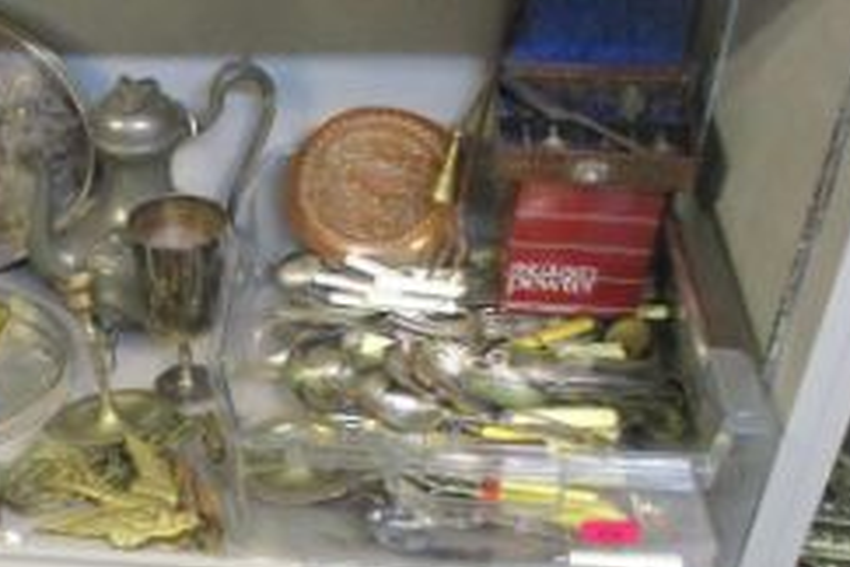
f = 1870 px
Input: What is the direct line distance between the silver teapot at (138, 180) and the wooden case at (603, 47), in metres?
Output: around 0.42 meters
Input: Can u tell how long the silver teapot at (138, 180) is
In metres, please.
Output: around 0.26 meters
